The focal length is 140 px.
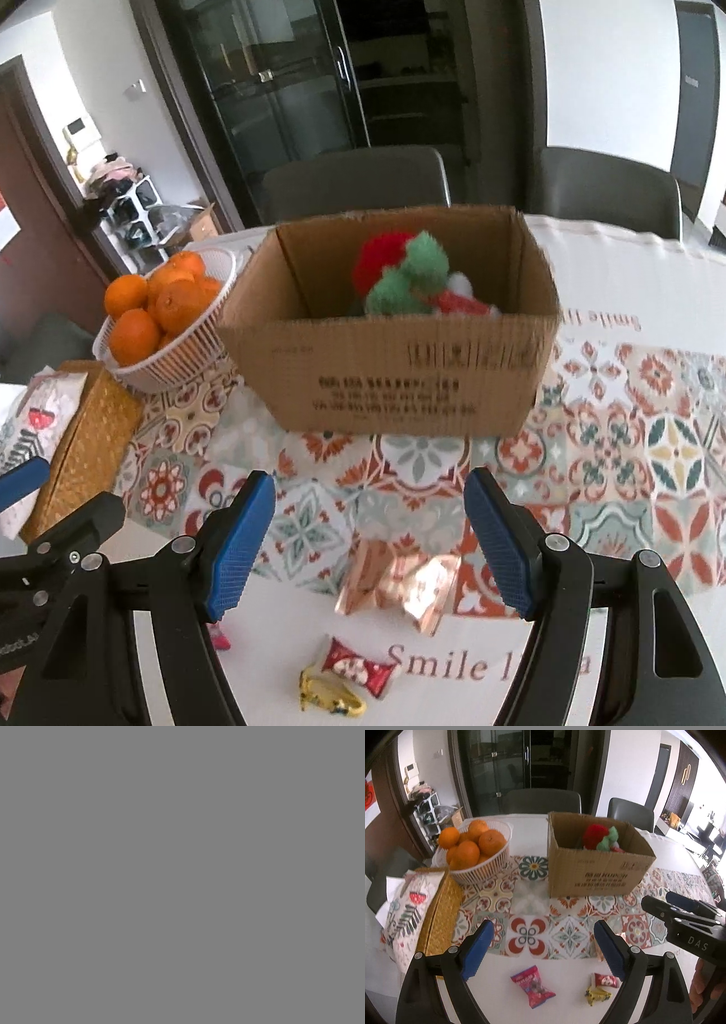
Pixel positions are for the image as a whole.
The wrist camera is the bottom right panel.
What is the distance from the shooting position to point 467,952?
68 mm

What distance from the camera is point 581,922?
1.004ft

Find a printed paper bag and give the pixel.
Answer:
(403, 910)

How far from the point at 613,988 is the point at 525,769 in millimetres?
1639

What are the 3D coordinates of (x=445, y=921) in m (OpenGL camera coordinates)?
(-0.220, -0.084, -0.246)

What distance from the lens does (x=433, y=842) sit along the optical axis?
1.385m

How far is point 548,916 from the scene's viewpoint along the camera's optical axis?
31.3 cm

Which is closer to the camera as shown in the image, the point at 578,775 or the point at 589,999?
the point at 589,999

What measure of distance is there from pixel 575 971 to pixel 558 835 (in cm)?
33.2

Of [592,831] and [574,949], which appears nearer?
[574,949]

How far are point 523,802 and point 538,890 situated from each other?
464 millimetres

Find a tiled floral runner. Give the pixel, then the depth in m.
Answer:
(568,933), 0.291 m

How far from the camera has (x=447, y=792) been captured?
3.454 ft

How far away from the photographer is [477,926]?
292 mm

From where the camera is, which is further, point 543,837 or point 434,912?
point 543,837

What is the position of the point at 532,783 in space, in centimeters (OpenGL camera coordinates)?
(-13.3, 118.3, -133.0)

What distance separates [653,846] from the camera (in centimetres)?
51.2

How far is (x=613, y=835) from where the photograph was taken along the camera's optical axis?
27.3 cm

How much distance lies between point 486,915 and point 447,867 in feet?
0.492
